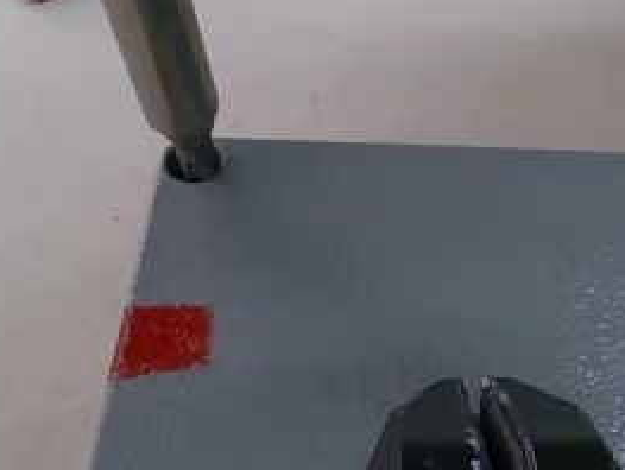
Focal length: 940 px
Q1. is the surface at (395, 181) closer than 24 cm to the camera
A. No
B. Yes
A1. B

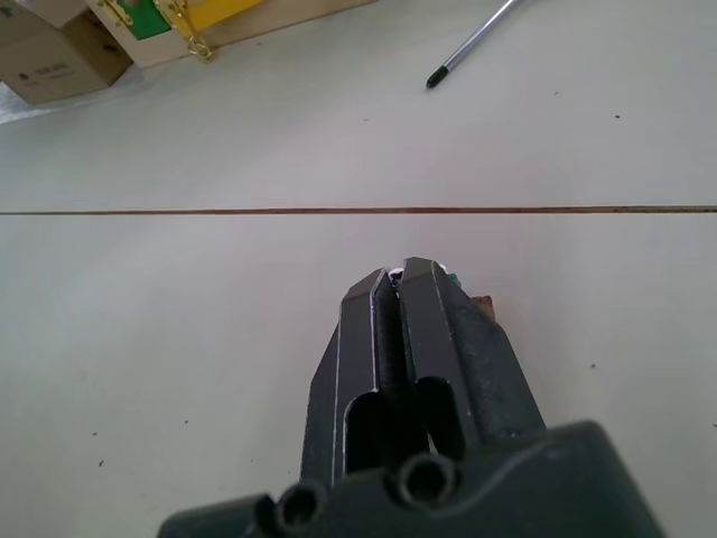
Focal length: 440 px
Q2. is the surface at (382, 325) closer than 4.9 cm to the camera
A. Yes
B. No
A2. B

